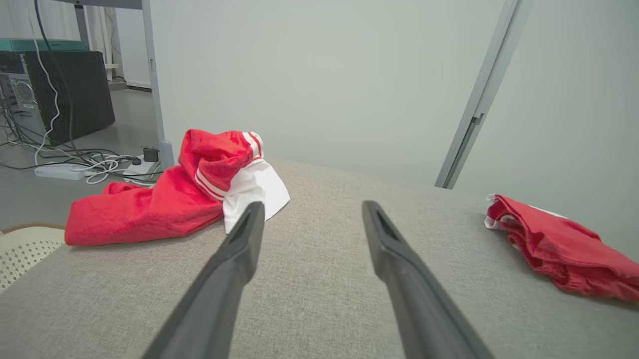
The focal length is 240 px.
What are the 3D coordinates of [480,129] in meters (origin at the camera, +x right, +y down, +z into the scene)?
(0.499, -0.192, 0.742)

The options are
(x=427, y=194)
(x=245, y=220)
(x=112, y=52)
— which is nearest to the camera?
(x=245, y=220)

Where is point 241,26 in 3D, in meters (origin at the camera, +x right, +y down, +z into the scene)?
(-0.225, -0.478, 0.689)

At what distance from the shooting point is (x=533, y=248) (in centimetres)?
28.8

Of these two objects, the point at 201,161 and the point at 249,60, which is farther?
the point at 249,60

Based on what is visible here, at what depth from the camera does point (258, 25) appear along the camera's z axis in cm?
68.4

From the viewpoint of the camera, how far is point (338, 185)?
0.440 meters

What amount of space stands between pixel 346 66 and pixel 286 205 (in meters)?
0.536

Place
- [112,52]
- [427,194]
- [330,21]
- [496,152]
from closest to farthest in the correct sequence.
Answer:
1. [427,194]
2. [330,21]
3. [496,152]
4. [112,52]

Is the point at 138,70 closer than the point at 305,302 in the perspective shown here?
No

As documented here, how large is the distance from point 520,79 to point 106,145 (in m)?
1.831

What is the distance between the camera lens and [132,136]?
1432mm

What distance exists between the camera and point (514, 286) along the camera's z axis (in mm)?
270

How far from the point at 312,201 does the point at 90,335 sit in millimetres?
276

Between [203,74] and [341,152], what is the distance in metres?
0.506

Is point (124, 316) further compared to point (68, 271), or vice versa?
point (68, 271)

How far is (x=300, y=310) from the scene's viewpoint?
8.64 inches

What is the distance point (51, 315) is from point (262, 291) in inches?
7.06

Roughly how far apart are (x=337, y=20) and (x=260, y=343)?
760 millimetres

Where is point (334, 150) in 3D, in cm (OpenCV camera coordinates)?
(5.0, -13.9, 82.2)

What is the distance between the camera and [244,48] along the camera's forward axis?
71.4 centimetres

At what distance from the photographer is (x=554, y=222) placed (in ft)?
1.016

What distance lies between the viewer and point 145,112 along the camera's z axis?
6.165 feet
